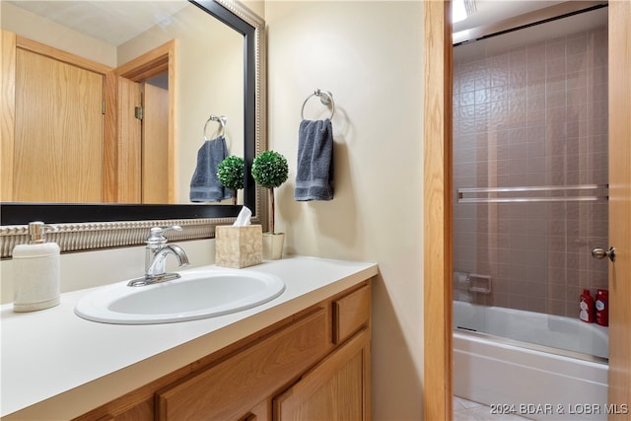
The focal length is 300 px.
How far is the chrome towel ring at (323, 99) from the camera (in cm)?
121.1
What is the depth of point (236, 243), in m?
1.059
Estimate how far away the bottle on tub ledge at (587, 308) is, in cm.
185.9
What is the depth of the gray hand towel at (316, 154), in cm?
116.6
